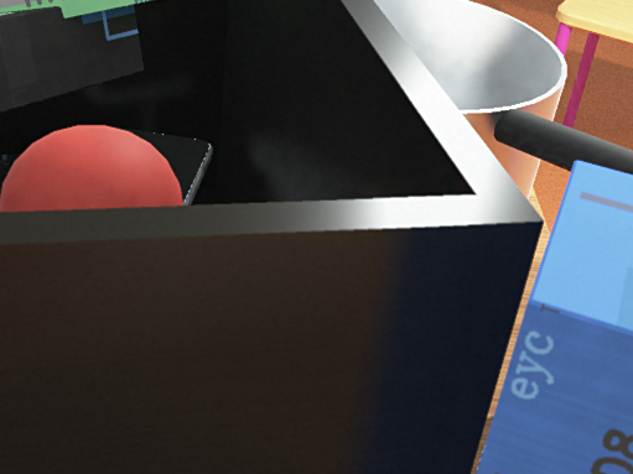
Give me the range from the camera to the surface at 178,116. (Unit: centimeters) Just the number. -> 60.8
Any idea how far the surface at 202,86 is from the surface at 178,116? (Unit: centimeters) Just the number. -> 2.6
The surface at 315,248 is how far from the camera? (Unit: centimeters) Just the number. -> 22.5
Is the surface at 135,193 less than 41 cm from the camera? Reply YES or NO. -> YES.
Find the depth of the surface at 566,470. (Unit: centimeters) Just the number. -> 22.0
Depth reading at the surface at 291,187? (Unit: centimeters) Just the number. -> 43.8
